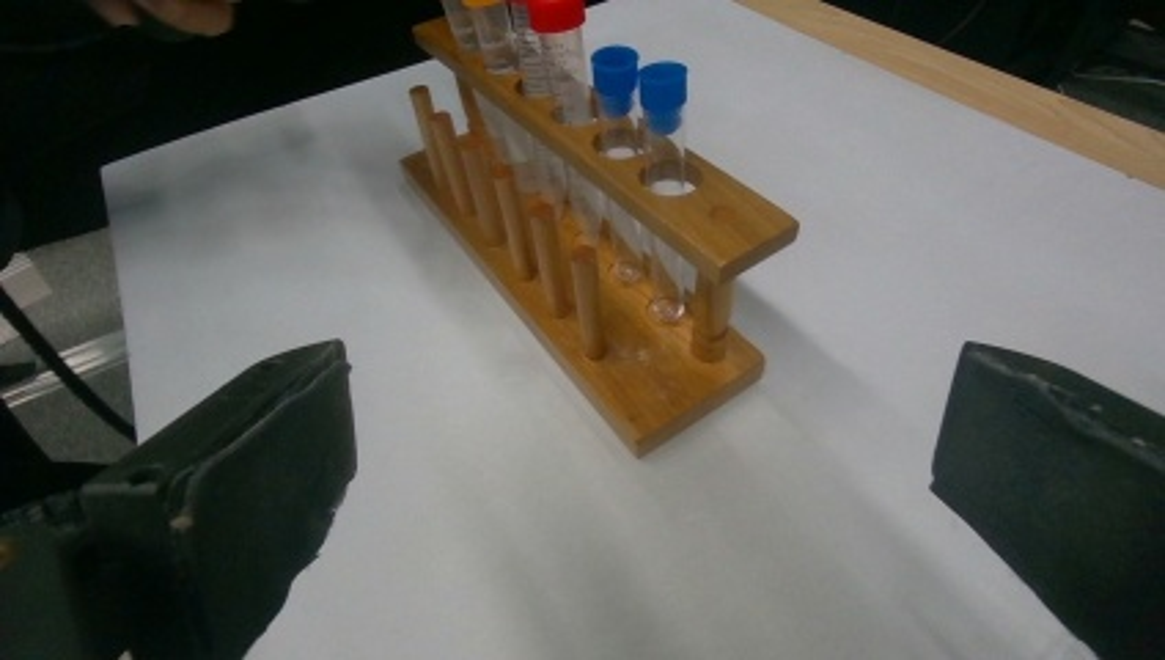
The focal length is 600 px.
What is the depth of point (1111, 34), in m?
1.486
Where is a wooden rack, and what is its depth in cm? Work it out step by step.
Position in the image: (658, 372)
Endpoints: (497, 75), (749, 380)
Size in pixels = √((749 − 497)² + (380 − 75)²) = 396 px
Actual size ≈ 17.7 cm
Distance from the camera = focal length × actual size / size in pixels = 600 × 17.7 / 396 = 26.8 cm
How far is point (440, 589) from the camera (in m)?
0.209
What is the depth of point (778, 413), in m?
0.246
